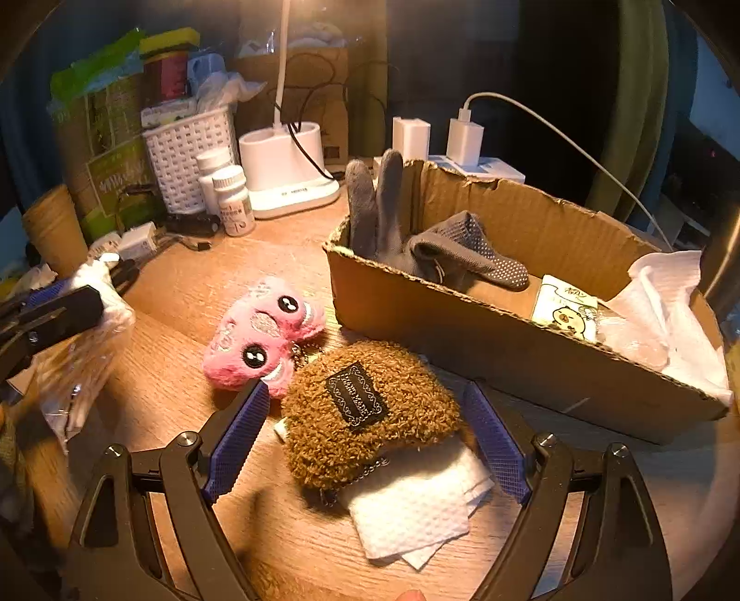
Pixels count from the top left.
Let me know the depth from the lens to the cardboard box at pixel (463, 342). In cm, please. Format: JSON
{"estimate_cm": 12.2}
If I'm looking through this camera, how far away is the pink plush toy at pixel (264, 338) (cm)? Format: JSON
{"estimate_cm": 13.8}
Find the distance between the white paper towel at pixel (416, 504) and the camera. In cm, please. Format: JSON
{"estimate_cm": 9.9}
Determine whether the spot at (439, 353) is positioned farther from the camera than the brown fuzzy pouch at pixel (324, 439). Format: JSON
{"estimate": true}
